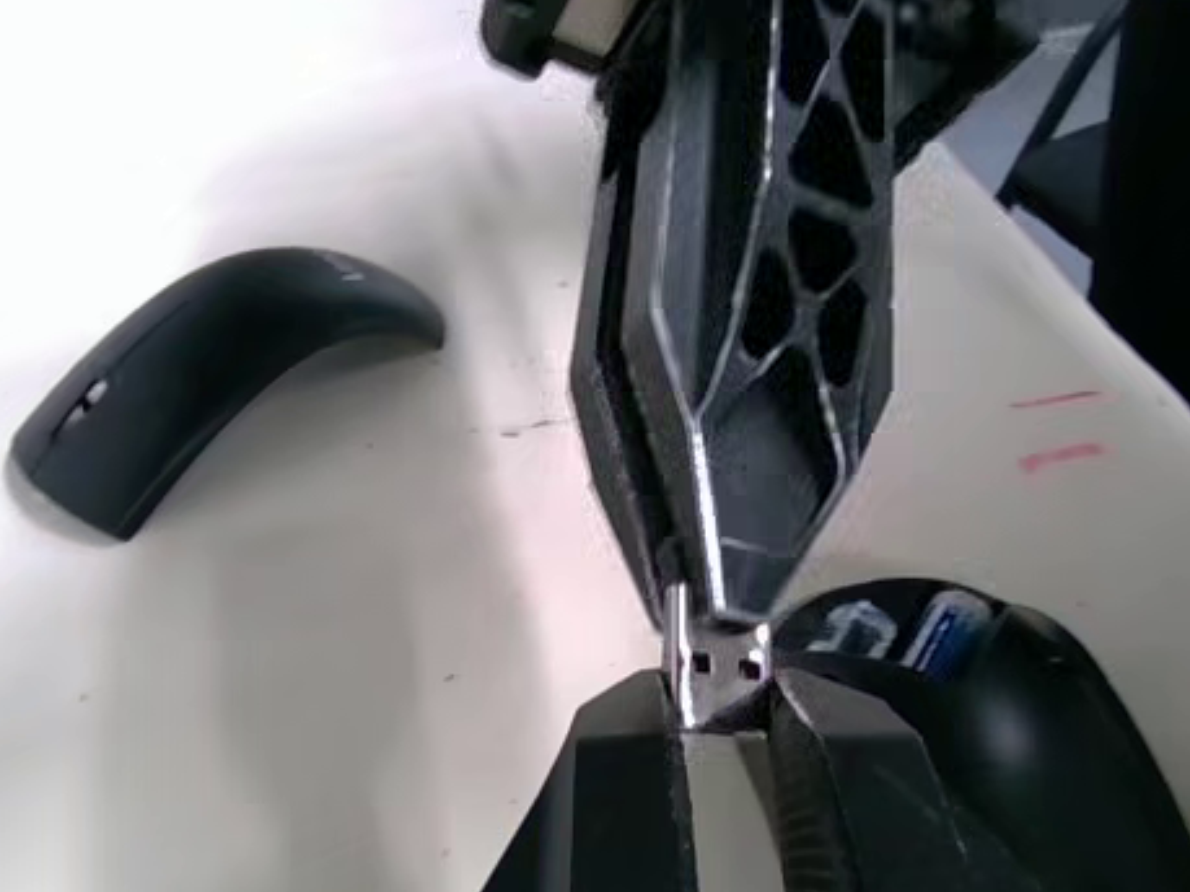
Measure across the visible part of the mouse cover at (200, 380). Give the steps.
Physical size ≈ 10.5 cm
Opposite edges: (28, 486), (382, 269)
Size in pixels = √((382 − 28)² + (486 − 269)²) = 415 px
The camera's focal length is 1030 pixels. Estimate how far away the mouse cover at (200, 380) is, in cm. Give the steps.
Depth = focal length × physical size ÷ size in pixels = 1030 × 10.5 ÷ 415 = 26.1 cm
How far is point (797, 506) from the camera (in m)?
0.10
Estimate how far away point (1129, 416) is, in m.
0.25
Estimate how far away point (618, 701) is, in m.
0.09
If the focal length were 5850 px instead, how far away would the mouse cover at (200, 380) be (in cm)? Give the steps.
Depth = focal length × physical size ÷ size in pixels = 5850 × 10.5 ÷ 415 = 148.0 cm
